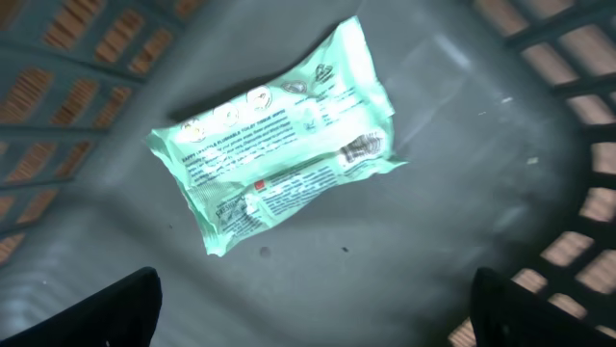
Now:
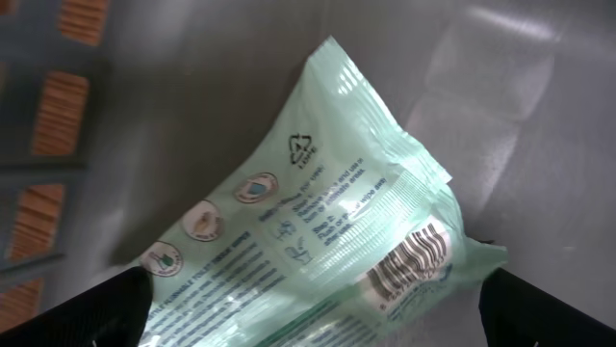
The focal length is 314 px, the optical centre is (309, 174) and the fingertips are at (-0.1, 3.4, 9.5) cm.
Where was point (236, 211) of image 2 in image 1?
[281, 96]
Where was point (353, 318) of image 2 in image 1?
[328, 168]
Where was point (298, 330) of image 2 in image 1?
[296, 170]
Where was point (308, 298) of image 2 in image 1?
[307, 153]
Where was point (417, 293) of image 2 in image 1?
[362, 164]
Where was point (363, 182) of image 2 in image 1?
[352, 99]
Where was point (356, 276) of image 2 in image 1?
[336, 146]
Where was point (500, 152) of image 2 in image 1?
[423, 118]
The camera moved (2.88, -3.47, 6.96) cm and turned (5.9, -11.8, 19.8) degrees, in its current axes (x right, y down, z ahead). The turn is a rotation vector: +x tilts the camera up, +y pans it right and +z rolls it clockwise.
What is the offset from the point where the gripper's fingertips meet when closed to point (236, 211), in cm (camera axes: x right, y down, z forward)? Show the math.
In image 1: (281, 96)
Lens distortion: small
Corrected for the turn = (281, 96) rotated by (-5.9, 11.8, -19.8) degrees = (326, 132)
Shift in x = 326 − 236 = 90 px
Pixels from centre = 326 − 309 = 17 px
Depth = (focal length × move right − pixels from centre × move ahead) ÷ shift = (314 × 2.88 − 17 × 6.96) ÷ 90 = (904.32 − 118.32) ÷ 90 = 786 ÷ 90 = 8.7 cm
Right of the camera = (x − centre x) × depth ÷ focal length = (236 − 309) × 8.7 ÷ 314 = -2.0 cm
Down from the camera = (y − centre y) × depth ÷ focal length = (211 − 174) × 8.7 ÷ 314 = 1.0 cm
Offset = (right, down, depth) − fingertips = (-2.0, 1.0, 8.7) − (-0.1, 3.4, 9.5) = (-1.9, -2.4, -0.8) cm
Is that point where the fingertips would close? no
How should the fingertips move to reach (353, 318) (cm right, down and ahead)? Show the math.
In image 1: (328, 168)
Lens distortion: small
Corrected for the turn = (328, 168) rotated by (-5.9, 11.8, -19.8) degrees = (396, 182)
Shift in y = 182 − 318 = -136 px
Pixels from centre = 182 − 174 = 8 px
Depth = (focal length × move down − pixels from centre × move ahead) ÷ shift = (314 × (-3.47) − 8 × 6.96) ÷ (-136) = (-1089.58 − 55.68) ÷ (-136) = -1145.26 ÷ (-136) = 8.4 cm
Right of the camera = (x − centre x) × depth ÷ focal length = (353 − 309) × 8.4 ÷ 314 = 1.2 cm
Down from the camera = (y − centre y) × depth ÷ focal length = (318 − 174) × 8.4 ÷ 314 = 3.9 cm
Offset = (right, down, depth) − fingertips = (1.2, 3.9, 8.4) − (-0.1, 3.4, 9.5) = (1.3, 0.5, -1.1) cm
Is that point where the fingertips would close? yes
